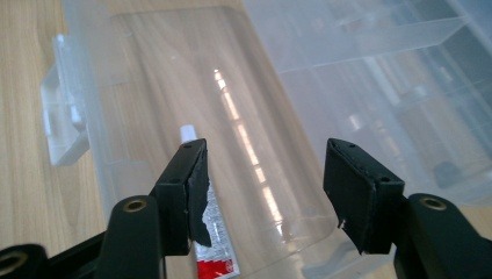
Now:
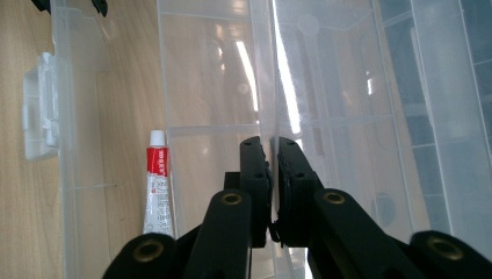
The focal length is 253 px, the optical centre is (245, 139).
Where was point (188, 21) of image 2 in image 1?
[194, 27]
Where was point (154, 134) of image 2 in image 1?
[184, 130]
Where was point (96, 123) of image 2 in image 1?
[120, 134]
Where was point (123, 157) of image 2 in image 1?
[154, 164]
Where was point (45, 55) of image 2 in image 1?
[60, 36]
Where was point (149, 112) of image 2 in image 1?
[172, 114]
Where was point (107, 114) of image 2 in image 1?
[130, 123]
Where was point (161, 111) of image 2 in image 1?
[185, 110]
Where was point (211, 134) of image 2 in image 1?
[242, 125]
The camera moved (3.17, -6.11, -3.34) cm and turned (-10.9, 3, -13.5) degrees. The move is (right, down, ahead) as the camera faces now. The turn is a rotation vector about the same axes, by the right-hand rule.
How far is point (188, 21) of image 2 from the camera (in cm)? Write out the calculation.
Same point in image 1: (194, 27)
Lens distortion: small
Corrected for the turn = (194, 27) rotated by (10.9, -3, 13.5) degrees = (211, -50)
Disparity in y = -50 - 21 = -71 px
Pixels from centre = -50 - 139 = -189 px
Depth = (focal length * move down - pixels from centre * move ahead) / disparity = (253 * (-6.11) - (-189) * (-3.34)) / (-71) = (-1545.83 - 631.26) / (-71) = -2177.09 / (-71) = 30.7 cm
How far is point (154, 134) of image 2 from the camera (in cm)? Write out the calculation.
Same point in image 1: (184, 130)
Lens distortion: small
Corrected for the turn = (184, 130) rotated by (10.9, -3, 13.5) degrees = (178, 64)
Disparity in y = 64 - 134 = -70 px
Pixels from centre = 64 - 139 = -75 px
Depth = (focal length * move down - pixels from centre * move ahead) / disparity = (253 * (-6.11) - (-75) * (-3.34)) / (-70) = (-1545.83 - 250.5) / (-70) = -1796.33 / (-70) = 25.7 cm
